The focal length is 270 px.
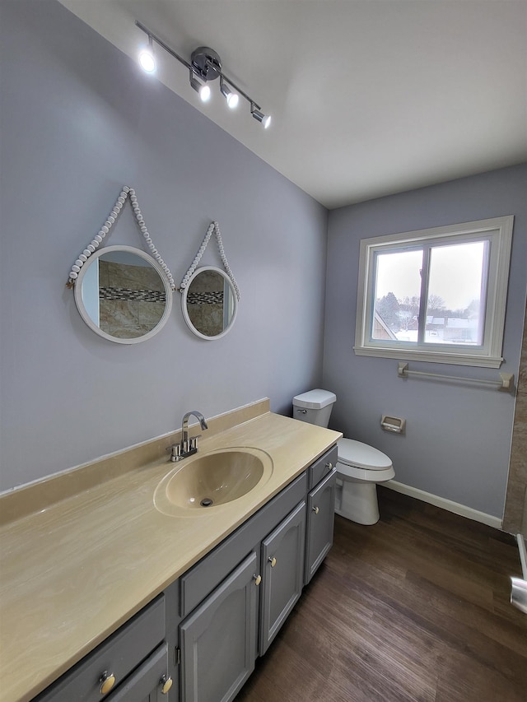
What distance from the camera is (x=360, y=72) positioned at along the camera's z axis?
43.7 inches

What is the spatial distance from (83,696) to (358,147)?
92.8 inches

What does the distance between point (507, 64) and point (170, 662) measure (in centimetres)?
235

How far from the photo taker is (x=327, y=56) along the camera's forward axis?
1049 millimetres

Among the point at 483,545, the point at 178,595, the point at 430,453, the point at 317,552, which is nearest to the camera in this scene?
the point at 178,595

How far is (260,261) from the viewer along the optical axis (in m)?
1.78

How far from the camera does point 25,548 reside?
75 cm

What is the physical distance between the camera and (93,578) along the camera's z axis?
0.67m

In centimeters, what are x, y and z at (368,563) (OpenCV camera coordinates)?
(64, 129, 163)

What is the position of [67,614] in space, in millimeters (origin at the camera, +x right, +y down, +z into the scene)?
(-423, 568, 582)

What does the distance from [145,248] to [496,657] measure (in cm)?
234

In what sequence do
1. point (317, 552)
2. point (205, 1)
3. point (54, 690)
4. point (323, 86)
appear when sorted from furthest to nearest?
1. point (317, 552)
2. point (323, 86)
3. point (205, 1)
4. point (54, 690)

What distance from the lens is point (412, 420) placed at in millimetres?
2193

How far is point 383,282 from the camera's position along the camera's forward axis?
236 cm

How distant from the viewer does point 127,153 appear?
1.07m

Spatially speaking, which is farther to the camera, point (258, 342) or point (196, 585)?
point (258, 342)

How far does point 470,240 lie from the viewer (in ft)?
6.36

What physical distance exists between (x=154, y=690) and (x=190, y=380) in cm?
101

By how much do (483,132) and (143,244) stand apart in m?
1.87

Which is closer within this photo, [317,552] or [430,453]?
[317,552]

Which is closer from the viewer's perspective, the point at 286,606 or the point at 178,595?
the point at 178,595

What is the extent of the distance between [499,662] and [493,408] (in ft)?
4.32

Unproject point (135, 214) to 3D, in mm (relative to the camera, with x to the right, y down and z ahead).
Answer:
(-525, -560, 1106)
